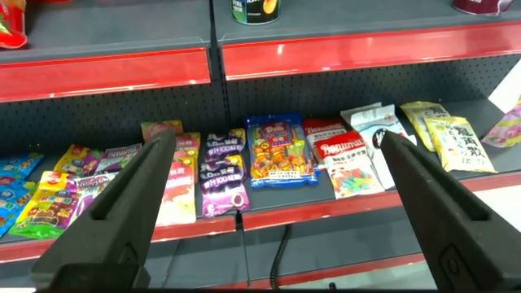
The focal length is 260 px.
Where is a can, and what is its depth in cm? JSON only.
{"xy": [250, 16], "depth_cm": 32.5}
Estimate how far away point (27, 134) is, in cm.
69.8
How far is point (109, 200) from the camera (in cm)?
8.2
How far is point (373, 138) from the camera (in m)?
0.70
